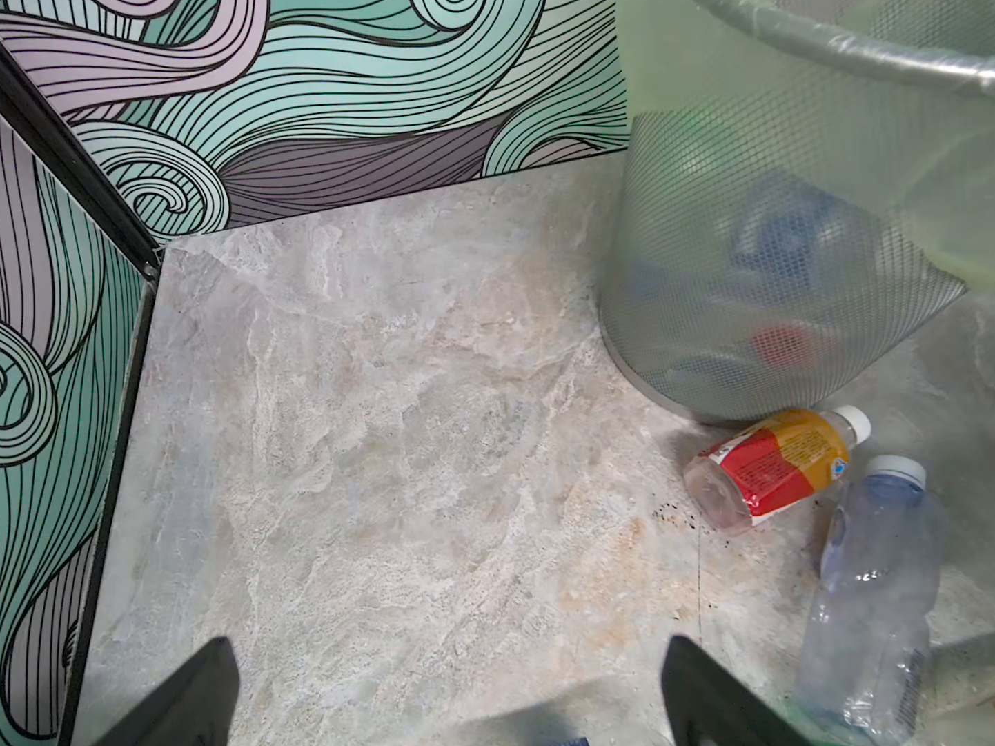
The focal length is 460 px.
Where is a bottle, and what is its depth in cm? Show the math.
Position in the image: (787, 455)
Edges: (697, 504), (867, 418)
Apparent span = sqrt((867 - 697)^2 + (504 - 418)^2) = 191 px
True span: about 14.1 cm
Depth = focal length * true span / apparent span = 460 * 14.1 / 191 = 34.0 cm
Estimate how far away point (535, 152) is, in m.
0.584
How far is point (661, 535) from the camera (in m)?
0.358
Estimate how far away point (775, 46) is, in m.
0.185
